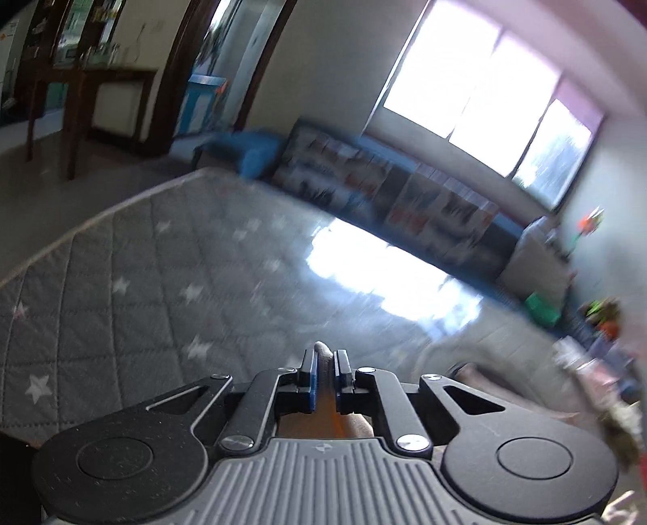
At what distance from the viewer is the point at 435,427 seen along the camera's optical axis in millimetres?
74

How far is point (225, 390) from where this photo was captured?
86 mm

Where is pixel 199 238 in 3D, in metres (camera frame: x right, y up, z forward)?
(-0.164, 0.058, 0.366)

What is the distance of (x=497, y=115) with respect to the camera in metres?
2.093

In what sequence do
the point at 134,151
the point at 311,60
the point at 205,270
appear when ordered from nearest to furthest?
the point at 205,270 < the point at 311,60 < the point at 134,151

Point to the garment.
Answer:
(322, 351)

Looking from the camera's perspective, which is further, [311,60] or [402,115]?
[402,115]

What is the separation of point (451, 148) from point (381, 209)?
1.102 metres

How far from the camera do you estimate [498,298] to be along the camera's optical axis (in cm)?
159.4

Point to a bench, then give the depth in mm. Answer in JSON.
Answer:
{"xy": [404, 190], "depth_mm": 1706}

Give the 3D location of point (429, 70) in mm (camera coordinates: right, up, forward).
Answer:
(913, 1854, 2032)

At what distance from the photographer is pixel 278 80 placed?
1652 mm

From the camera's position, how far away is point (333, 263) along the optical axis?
1.481ft

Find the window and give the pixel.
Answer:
(477, 89)

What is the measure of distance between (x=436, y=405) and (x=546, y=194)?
327.2cm

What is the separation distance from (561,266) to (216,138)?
2389 millimetres

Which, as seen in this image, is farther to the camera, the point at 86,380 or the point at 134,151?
the point at 134,151

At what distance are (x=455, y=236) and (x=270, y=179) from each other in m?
1.143

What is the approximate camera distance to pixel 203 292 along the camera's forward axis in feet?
0.971

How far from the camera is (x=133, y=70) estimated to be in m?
1.542
